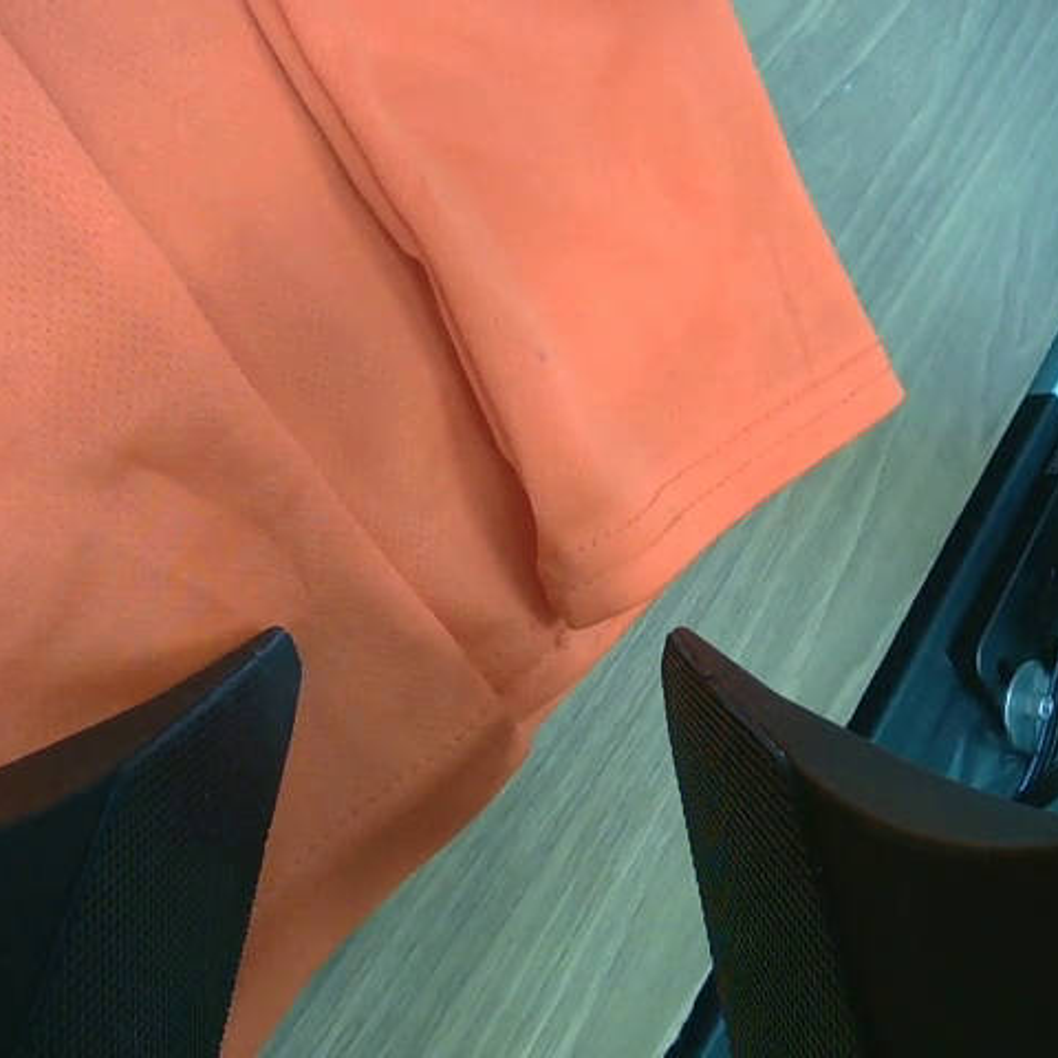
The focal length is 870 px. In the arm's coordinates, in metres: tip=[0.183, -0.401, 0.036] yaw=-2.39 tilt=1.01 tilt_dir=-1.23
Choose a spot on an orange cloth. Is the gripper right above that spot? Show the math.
Orange cloth: at (380, 329)
Where the gripper would land: (427, 640)
Gap right in the picture ≈ -0.008 m
Gap up in the picture ≈ 0.058 m
Picture right, in the arm's axes = (cos(yaw), sin(yaw)) = (cos(-2.39), sin(-2.39)) = (-0.731, -0.683)
Picture up, in the arm's axes = (-sin(yaw), cos(yaw)) = (0.683, -0.731)
Move = gap right * picture right + gap up * picture up = -0.008 * (-0.731, -0.683) + 0.058 * (0.683, -0.731) = (0.045, -0.037) m
Target = tip + move = (0.183, -0.401) + (0.045, -0.037) = (0.228, -0.438) m
Length of the move = sqrt(0.045^2 + (-0.037)^2) = 0.058 m
Lined up (within 0.02 m)? 0.058 >= 0.02, so no
